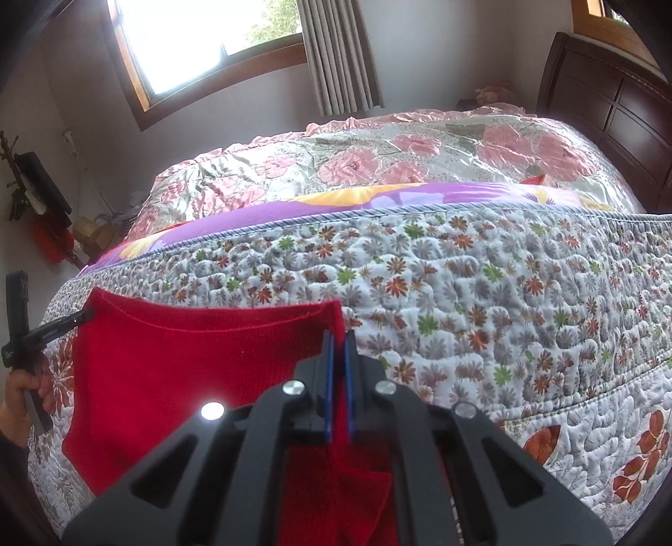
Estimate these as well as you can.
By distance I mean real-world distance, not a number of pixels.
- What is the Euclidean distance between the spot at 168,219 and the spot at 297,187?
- ~20.2 inches
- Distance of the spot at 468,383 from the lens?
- ~4.8 inches
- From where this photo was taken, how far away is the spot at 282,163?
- ~31.6 inches
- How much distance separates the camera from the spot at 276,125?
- ~52.7 inches
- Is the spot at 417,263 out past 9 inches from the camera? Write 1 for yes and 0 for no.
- 0
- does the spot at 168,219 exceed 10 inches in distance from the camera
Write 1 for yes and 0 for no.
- 1
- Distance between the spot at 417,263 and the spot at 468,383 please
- ~3.0 inches
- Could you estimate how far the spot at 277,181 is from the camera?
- ~29.1 inches
